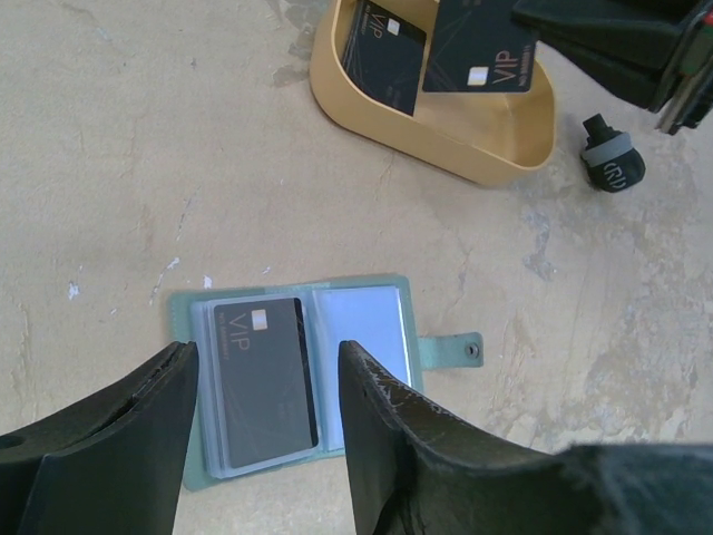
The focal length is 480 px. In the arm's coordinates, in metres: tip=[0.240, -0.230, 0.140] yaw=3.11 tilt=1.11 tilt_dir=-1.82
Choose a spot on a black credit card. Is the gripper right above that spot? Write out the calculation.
Black credit card: at (259, 326)
Where the gripper would land: (184, 367)
Offset right in the image ≈ 0.036 m
Offset up in the image ≈ 0.023 m
Image right, in the arm's axes = (cos(yaw), sin(yaw)) = (cos(3.11), sin(3.11)) = (-1.000, 0.032)
Image up, in the arm's axes = (-sin(yaw), cos(yaw)) = (-0.032, -1.000)
Move = offset right × image right + offset up × image up = 0.036 × (-1.000, 0.032) + 0.023 × (-0.032, -1.000) = (-0.037, -0.022) m
New position = tip + move = (0.240, -0.230) + (-0.037, -0.022) = (0.203, -0.252) m
Length of the move = √((-0.037)² + (-0.022)²) = 0.043 m
Lined up (within 0.02 m)? 0.043 ≥ 0.02, so no
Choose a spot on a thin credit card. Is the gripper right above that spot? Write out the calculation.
Thin credit card: at (383, 52)
Where the gripper would land: (184, 367)
Offset right in the image ≈ 0.116 m
Offset up in the image ≈ 0.210 m
Image right, in the arm's axes = (cos(yaw), sin(yaw)) = (cos(3.11), sin(3.11)) = (-1.000, 0.032)
Image up, in the arm's axes = (-sin(yaw), cos(yaw)) = (-0.032, -1.000)
Move = offset right × image right + offset up × image up = 0.116 × (-1.000, 0.032) + 0.210 × (-0.032, -1.000) = (-0.123, -0.206) m
New position = tip + move = (0.240, -0.230) + (-0.123, -0.206) = (0.117, -0.436) m
Length of the move = √((-0.123)² + (-0.206)²) = 0.240 m
Lined up (within 0.02 m)? 0.240 ≥ 0.02, so no
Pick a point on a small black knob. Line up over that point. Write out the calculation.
Small black knob: at (613, 161)
Where the gripper would land: (184, 367)
Offset right in the image ≈ 0.343 m
Offset up in the image ≈ 0.174 m
Image right, in the arm's axes = (cos(yaw), sin(yaw)) = (cos(3.11), sin(3.11)) = (-1.000, 0.032)
Image up, in the arm's axes = (-sin(yaw), cos(yaw)) = (-0.032, -1.000)
Move = offset right × image right + offset up × image up = 0.343 × (-1.000, 0.032) + 0.174 × (-0.032, -1.000) = (-0.349, -0.163) m
New position = tip + move = (0.240, -0.230) + (-0.349, -0.163) = (-0.109, -0.393) m
Length of the move = √((-0.349)² + (-0.163)²) = 0.385 m
Lined up already (within 0.02 m)? 0.385 ≥ 0.02, so no
